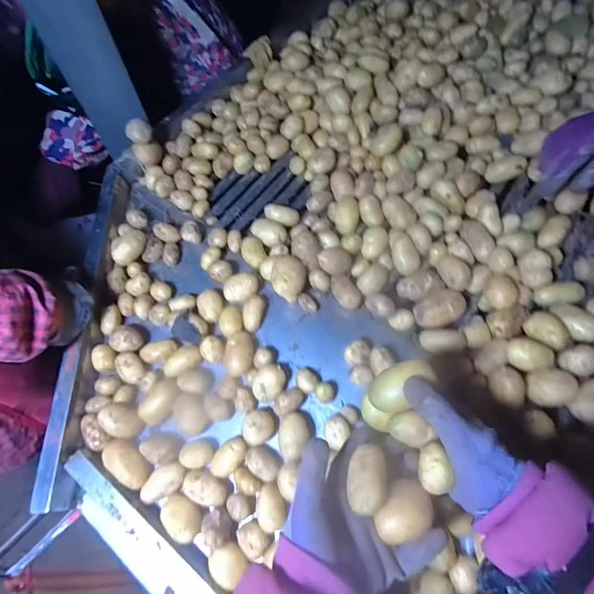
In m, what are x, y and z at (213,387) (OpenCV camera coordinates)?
(-0.117, 0.127, 0.509)

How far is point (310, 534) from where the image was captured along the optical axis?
0.285m

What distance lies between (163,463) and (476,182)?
623 millimetres

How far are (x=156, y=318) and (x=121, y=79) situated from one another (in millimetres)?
496

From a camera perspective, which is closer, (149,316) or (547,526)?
(547,526)

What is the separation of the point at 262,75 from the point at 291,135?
0.693 feet

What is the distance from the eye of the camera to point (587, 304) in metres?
0.496

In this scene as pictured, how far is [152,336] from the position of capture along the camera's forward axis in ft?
1.869

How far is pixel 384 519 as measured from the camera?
30.6 cm

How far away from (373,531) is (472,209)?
0.491 meters

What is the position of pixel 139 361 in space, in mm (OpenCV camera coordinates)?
(-231, 94, 528)

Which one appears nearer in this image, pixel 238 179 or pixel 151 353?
pixel 151 353

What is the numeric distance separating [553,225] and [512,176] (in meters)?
0.118

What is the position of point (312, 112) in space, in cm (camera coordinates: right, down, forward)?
(3.1, -37.2, 72.8)

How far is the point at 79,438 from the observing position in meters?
0.488

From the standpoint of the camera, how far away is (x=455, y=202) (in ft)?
1.898

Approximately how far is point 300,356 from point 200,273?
0.754 ft

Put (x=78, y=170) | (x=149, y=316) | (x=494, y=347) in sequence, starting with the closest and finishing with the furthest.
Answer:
(x=494, y=347) → (x=149, y=316) → (x=78, y=170)

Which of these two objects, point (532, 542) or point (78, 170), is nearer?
point (532, 542)

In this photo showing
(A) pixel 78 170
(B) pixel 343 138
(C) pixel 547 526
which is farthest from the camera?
(A) pixel 78 170

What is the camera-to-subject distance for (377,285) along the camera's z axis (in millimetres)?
538

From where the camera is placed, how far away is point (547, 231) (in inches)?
21.27

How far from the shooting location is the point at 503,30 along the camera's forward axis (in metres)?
0.721
